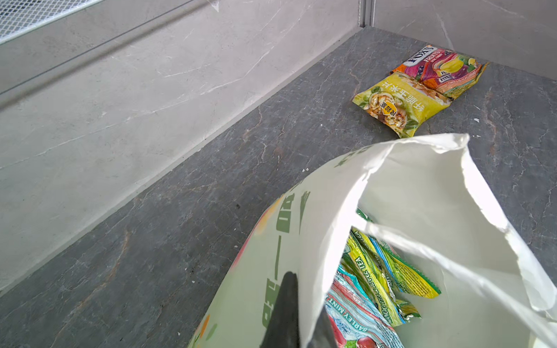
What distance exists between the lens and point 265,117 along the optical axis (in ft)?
1.736

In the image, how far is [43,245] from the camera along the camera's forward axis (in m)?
0.466

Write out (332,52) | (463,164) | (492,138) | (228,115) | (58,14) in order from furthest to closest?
(332,52) → (228,115) → (492,138) → (58,14) → (463,164)

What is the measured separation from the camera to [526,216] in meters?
0.302

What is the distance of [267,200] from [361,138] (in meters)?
0.208

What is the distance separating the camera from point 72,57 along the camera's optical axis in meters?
0.350

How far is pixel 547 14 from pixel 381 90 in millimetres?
370

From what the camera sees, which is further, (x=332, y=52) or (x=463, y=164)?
(x=332, y=52)

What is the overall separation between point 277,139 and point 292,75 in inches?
8.41

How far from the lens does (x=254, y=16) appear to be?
1.555ft

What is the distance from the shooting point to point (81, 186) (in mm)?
452

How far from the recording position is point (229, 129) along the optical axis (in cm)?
53.1

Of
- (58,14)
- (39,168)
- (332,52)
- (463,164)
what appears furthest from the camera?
(332,52)

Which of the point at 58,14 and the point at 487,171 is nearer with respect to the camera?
the point at 58,14

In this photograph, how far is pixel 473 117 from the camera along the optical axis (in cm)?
40.2

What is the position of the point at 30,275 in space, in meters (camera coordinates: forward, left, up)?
(0.448, 0.408, -0.154)

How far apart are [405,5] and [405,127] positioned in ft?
1.393

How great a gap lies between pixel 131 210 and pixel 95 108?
17.8 centimetres

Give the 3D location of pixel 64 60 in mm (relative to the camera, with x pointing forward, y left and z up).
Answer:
(347, 297, 150)

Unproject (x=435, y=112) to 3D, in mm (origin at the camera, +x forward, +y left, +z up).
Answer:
(407, -294, 107)

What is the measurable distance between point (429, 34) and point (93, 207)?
0.869 meters

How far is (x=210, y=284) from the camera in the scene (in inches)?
14.34

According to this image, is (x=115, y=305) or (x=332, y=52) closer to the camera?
(x=115, y=305)
